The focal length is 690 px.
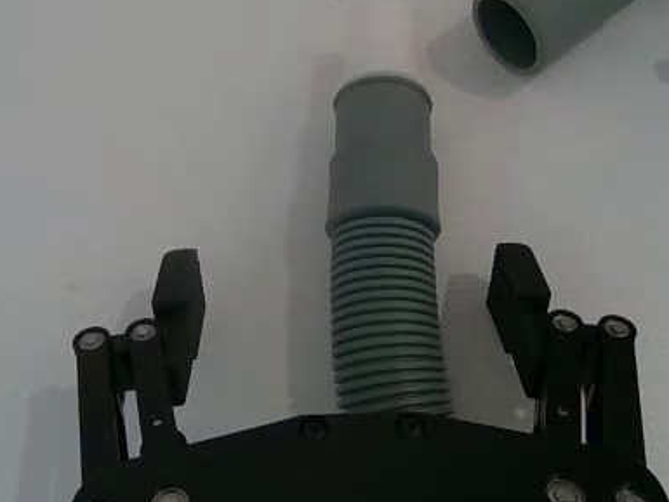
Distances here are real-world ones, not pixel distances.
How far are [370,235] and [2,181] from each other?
3.65 inches

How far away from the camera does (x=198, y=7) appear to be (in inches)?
7.32

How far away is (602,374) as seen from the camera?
0.398 feet

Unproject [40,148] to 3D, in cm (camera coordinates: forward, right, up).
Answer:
(16.6, -7.3, 2.5)

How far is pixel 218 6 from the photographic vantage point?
0.19 metres

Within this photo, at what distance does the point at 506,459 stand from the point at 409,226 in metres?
0.05

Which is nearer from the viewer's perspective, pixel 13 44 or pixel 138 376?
pixel 138 376

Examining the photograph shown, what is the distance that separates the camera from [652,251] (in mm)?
159

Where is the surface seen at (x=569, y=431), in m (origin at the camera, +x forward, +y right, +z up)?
(0.113, 0.038, -0.029)

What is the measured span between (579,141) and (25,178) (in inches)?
5.42

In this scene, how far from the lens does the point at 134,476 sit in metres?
0.09

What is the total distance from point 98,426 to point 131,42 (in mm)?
109

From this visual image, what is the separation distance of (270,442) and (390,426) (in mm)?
17

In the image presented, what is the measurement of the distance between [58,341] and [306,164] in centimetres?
7.0

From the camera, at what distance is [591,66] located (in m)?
0.19

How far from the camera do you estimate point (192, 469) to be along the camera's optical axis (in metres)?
0.09

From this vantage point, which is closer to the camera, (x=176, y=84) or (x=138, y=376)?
(x=138, y=376)

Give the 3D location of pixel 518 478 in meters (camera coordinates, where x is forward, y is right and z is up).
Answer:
(0.094, 0.024, -0.030)

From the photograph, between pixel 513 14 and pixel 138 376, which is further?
pixel 513 14

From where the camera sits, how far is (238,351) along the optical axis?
0.15 meters

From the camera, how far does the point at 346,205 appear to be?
0.14 metres
